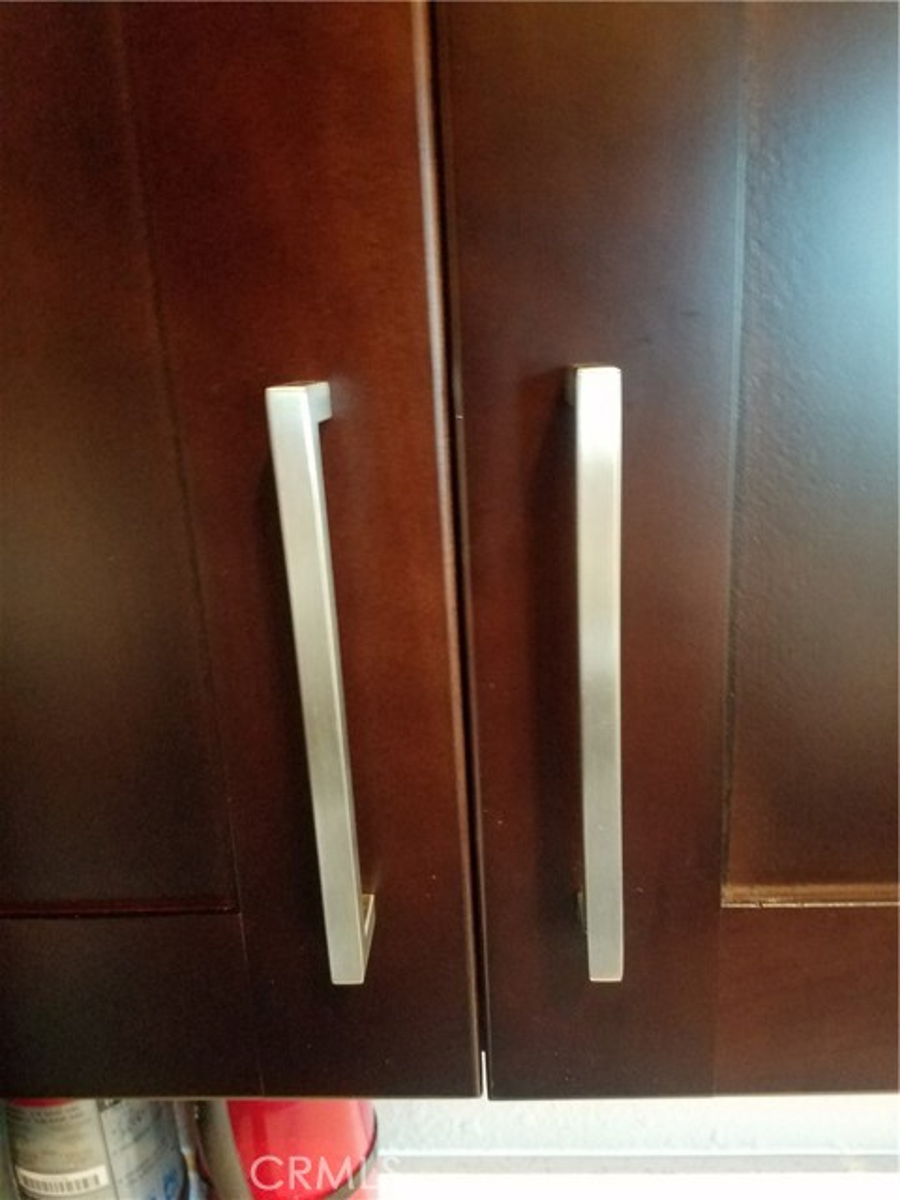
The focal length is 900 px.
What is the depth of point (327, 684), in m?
0.247
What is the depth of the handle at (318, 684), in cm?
25.2
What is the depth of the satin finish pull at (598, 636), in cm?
24.6
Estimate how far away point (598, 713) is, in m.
0.241
